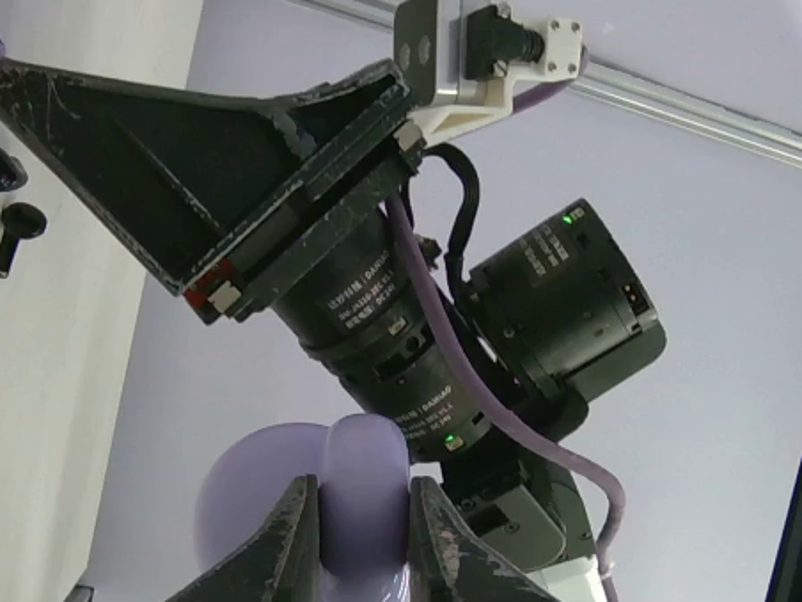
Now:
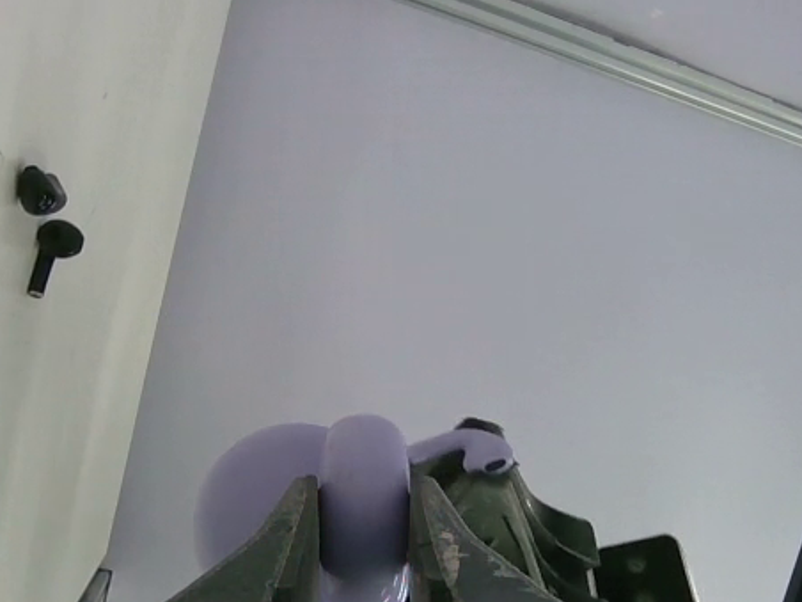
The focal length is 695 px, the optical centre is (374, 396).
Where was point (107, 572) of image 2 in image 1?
[88, 589]
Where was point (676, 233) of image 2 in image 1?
[641, 238]
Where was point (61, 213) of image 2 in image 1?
[23, 194]
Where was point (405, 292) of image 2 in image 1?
hidden
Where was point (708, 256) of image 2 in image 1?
[673, 259]
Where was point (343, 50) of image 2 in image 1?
[310, 69]
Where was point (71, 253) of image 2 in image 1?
[35, 234]
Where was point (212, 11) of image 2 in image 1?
[179, 30]
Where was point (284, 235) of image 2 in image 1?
hidden
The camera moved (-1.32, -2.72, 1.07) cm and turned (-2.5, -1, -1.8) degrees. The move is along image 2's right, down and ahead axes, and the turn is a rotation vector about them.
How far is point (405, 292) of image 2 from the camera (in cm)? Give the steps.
Match in image 1: hidden, so can't triangulate
Depth by eye ≈ 81.6 cm
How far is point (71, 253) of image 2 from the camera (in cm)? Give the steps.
Match in image 1: (35, 234)
Lens distortion: small
With the camera's turn undone = (35, 234) rotated by (2.5, 1, 1.8) degrees = (52, 193)
Parallax in y = 193 - 253 = -60 px
Pixels from centre = 193 - 396 = -203 px
Depth = (focal length × move down - pixels from centre × move ahead) / parallax = (695 × (-2.72) - (-203) × 1.07) / (-60) = (-1890.4 - (-217.21)) / (-60) = -1673.19 / (-60) = 27.9 cm
